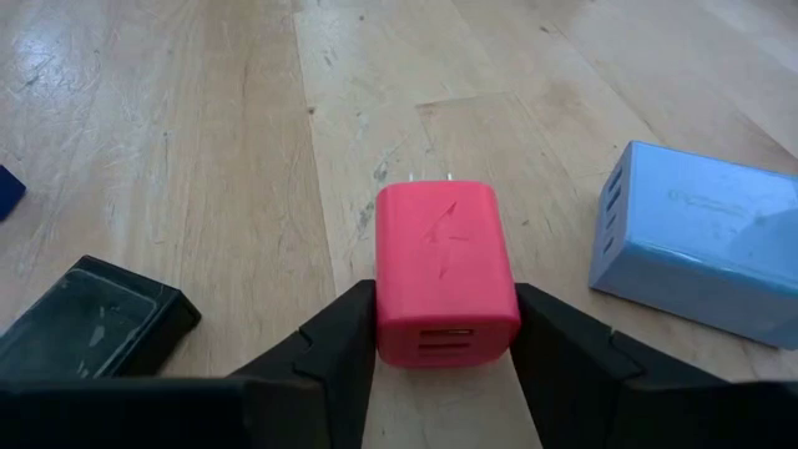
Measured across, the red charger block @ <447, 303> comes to 0.029 meters.
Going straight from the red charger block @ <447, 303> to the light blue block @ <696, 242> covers 0.068 meters.
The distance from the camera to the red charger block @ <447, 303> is 0.083 meters.
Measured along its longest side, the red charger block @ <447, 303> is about 0.046 meters.
